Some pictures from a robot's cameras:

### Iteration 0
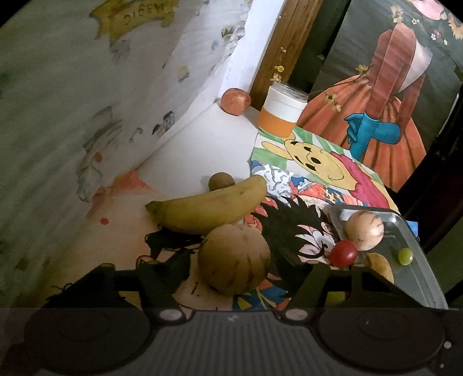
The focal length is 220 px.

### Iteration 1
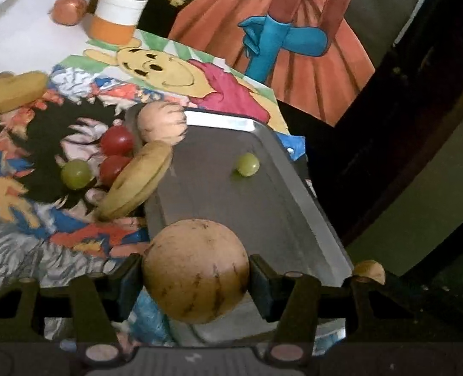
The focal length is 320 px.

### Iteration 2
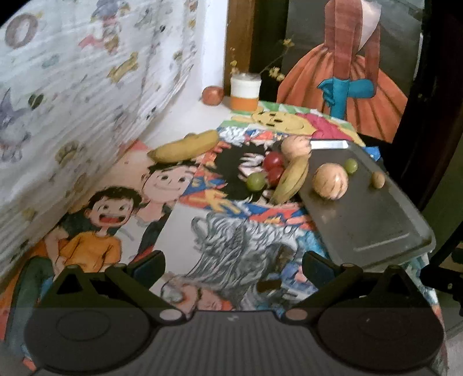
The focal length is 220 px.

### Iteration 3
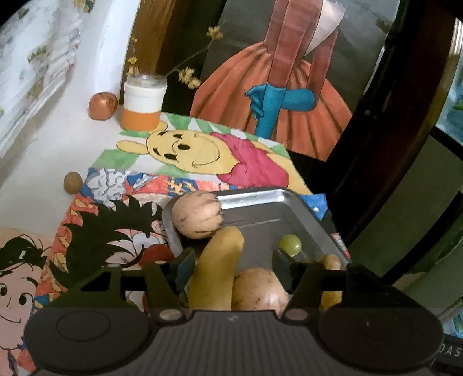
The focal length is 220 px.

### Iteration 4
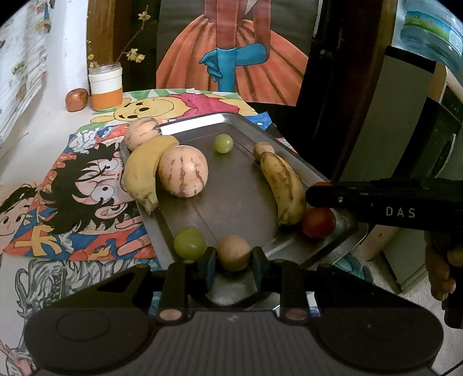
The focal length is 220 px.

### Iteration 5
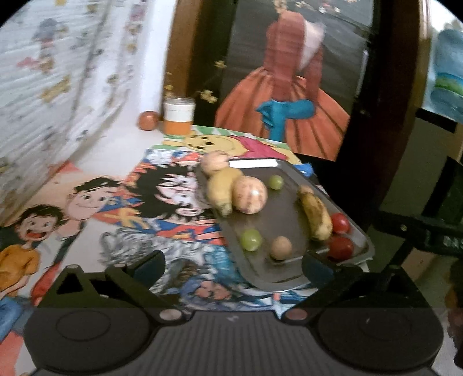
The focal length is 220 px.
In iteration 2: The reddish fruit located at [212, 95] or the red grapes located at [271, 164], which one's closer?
The red grapes

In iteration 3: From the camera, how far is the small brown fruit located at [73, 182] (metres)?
0.204 meters

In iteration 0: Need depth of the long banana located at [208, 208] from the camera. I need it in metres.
0.176 meters

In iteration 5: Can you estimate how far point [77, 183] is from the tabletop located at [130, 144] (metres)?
0.208 meters

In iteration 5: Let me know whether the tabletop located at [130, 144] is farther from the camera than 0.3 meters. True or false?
True

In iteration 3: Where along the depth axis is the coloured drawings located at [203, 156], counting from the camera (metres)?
0.373 meters

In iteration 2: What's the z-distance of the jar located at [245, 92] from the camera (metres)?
0.519 meters

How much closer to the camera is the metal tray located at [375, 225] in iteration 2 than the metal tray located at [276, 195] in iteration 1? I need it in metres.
0.107 meters

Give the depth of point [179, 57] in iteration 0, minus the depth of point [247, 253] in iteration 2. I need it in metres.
-0.050 meters

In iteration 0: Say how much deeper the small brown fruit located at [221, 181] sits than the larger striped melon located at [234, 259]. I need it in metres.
0.096 meters

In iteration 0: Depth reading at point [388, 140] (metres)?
0.654 meters

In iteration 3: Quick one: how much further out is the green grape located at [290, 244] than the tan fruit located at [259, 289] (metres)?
0.080 meters

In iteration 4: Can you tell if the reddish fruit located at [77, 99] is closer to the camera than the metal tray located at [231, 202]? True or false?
False

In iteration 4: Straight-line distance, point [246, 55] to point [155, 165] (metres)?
0.708 meters

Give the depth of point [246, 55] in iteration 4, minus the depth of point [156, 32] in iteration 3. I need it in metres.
0.344 meters

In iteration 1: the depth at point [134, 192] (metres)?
0.228 meters

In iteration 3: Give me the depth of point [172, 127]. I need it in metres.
0.424 meters

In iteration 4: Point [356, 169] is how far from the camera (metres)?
0.739 meters

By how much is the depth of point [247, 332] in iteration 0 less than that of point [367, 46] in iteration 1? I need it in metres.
0.762 meters

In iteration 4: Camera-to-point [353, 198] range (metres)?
0.135 meters

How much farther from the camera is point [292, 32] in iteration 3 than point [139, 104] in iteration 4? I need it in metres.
0.083 meters

